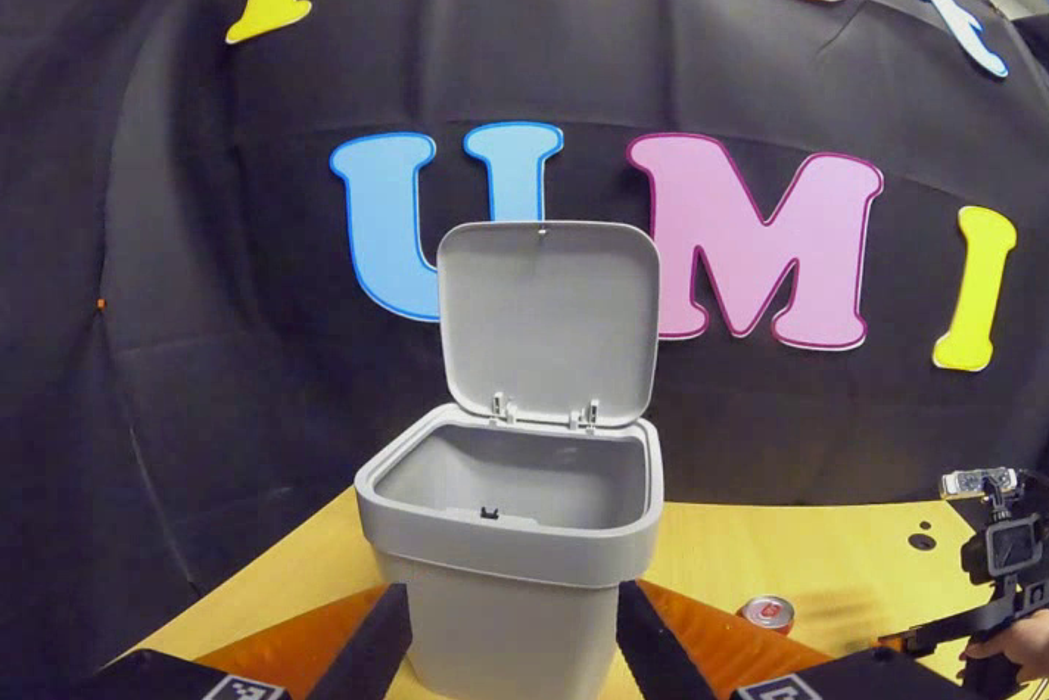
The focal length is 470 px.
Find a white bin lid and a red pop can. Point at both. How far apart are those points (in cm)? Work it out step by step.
White bin lid: pixel (547, 282), depth ≈ 39.3 cm
Red pop can: pixel (769, 610), depth ≈ 36.3 cm
Difference in the image plane ≈ 42.1 cm
Depth difference = 39.3 - 36.3 = 3.0 cm
Total distance = √(difference in the image plane² + depth difference²) = √(42.1² + 3.0²) = 42.2 cm
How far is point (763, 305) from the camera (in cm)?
56.5
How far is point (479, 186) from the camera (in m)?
0.567
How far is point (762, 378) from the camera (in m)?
0.612
